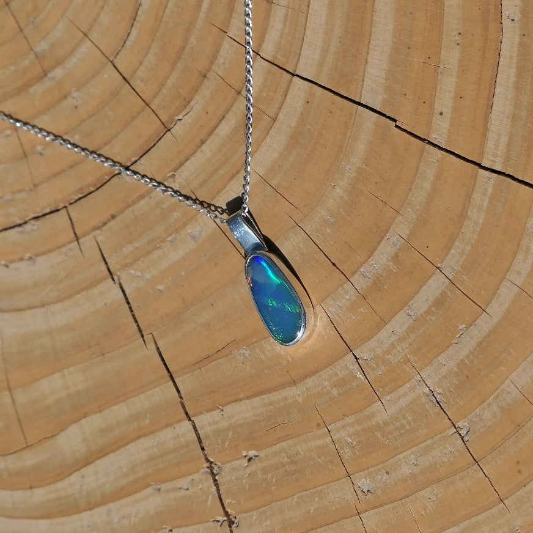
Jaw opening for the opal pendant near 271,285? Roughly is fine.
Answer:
Approx. 7 millimetres.
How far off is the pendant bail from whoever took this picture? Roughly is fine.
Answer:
Approx. 132 millimetres.
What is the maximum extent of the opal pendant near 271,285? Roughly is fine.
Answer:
Approx. 23 millimetres.
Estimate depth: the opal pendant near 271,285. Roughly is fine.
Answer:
Approx. 133 millimetres.
